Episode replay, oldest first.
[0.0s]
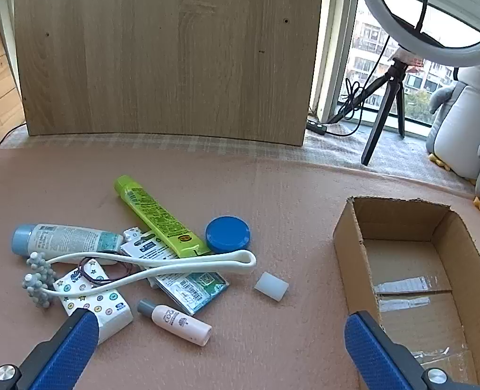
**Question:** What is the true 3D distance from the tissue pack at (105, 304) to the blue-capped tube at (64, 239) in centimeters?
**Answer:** 10 centimeters

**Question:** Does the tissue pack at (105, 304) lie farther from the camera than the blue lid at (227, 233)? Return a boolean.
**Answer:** false

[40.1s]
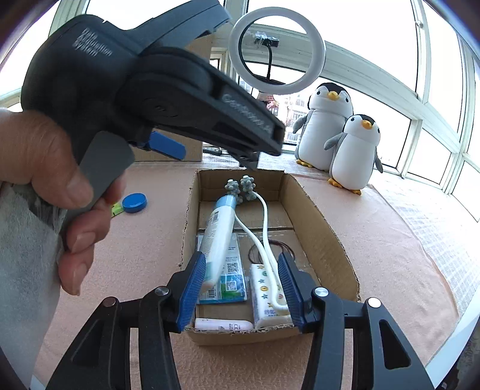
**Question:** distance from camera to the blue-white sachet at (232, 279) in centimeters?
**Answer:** 19 centimeters

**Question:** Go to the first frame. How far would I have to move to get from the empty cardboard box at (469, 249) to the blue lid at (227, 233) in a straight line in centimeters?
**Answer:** 30 centimeters

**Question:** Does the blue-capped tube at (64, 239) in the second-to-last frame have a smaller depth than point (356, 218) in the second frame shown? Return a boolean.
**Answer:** true

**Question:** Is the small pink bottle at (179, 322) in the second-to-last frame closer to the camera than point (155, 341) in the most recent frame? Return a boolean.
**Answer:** false

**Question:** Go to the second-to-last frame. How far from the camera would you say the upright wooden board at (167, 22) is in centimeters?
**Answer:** 39 centimeters

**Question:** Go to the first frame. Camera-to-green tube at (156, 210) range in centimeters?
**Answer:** 33 centimeters

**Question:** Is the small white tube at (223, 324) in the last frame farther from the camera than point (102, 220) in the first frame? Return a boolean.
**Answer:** false

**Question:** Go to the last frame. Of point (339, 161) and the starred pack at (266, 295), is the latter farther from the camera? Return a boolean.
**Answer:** false

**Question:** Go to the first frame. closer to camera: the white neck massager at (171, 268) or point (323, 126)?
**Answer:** the white neck massager at (171, 268)

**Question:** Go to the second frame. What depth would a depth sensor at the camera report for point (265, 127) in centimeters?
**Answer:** 10 centimeters

